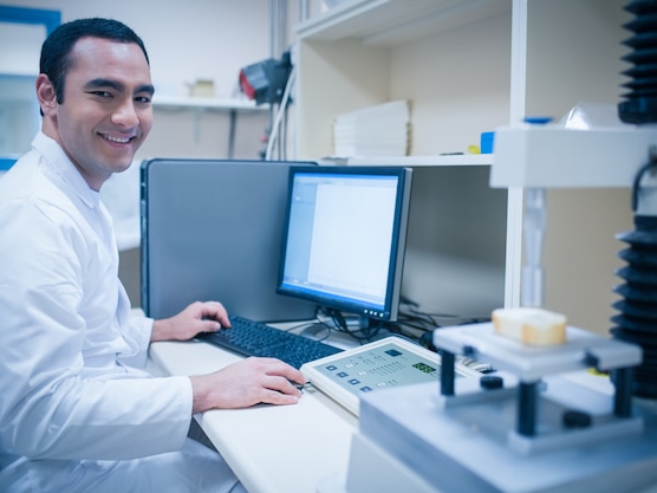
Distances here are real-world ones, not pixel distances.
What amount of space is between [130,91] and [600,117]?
89cm

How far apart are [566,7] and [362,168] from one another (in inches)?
19.5

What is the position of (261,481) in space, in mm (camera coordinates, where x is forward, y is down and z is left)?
(749, 285, 81)

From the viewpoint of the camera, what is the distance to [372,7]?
141 centimetres

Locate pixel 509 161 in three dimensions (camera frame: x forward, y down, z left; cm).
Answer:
(58, -8, -17)

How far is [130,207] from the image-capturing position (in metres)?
2.46

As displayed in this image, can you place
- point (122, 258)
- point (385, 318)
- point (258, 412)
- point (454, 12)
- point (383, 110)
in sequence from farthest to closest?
point (122, 258) > point (383, 110) > point (454, 12) > point (385, 318) > point (258, 412)

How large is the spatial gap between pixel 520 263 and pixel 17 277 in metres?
0.79

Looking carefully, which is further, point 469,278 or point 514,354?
point 469,278

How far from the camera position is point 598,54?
1.09 meters

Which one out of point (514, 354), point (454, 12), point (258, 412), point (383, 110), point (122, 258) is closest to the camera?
point (514, 354)

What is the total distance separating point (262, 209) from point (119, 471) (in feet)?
2.39

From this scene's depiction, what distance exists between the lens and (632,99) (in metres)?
0.69

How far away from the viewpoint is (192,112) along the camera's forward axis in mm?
3096

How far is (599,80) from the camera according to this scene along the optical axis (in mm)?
1096

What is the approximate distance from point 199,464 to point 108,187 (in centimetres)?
161

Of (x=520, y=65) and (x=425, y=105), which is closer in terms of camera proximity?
(x=520, y=65)

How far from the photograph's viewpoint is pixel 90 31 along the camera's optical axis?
1196mm

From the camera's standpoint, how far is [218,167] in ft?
4.96

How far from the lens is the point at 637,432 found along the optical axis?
59cm

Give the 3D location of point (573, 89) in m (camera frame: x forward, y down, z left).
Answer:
(1.07, -0.27, -0.43)

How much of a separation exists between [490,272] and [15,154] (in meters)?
2.51

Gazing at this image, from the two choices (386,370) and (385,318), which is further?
(385,318)
